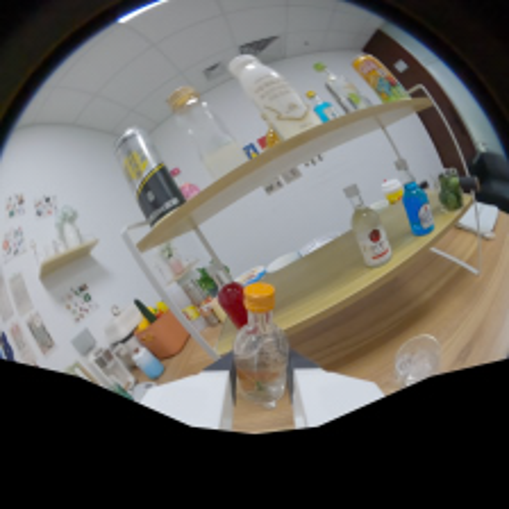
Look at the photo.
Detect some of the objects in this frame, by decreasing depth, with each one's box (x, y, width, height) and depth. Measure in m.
- orange basket: [134, 311, 55, 48], 0.617 m
- blue bottle: [132, 348, 32, 31], 0.519 m
- blue bottle: [307, 91, 32, 32], 0.242 m
- red bottle: [211, 266, 37, 63], 0.228 m
- black and yellow can: [116, 127, 70, 100], 0.192 m
- clear bottle with white label: [343, 184, 48, 82], 0.190 m
- glass bottle with cork: [166, 86, 82, 94], 0.183 m
- blue bottle: [400, 168, 34, 68], 0.174 m

